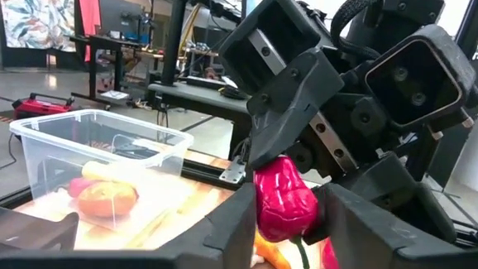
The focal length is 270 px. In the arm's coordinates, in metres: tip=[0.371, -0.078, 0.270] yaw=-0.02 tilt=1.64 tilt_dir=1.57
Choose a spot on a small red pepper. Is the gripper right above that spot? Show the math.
Small red pepper: pixel (287, 202)
Going straight down, the gripper lands at: (291, 194)
Gap right in the image ≈ -0.004 m
Gap up in the image ≈ -0.012 m
Image right, in the arm's axes = (cos(yaw), sin(yaw)) = (cos(-0.02), sin(-0.02)) = (1.000, -0.020)
Image up, in the arm's axes = (-sin(yaw), cos(yaw)) = (0.020, 1.000)
Move = gap right × image right + gap up × image up = -0.004 × (1.000, -0.020) + (-0.012) × (0.020, 1.000) = (-0.004, -0.012) m
Target = tip + move = (0.371, -0.078) + (-0.004, -0.012) = (0.367, -0.090) m
Length of the move = √((-0.004)² + (-0.012)²) = 0.013 m
Lined up (within 0.02 m)? 0.013 < 0.02, so yes
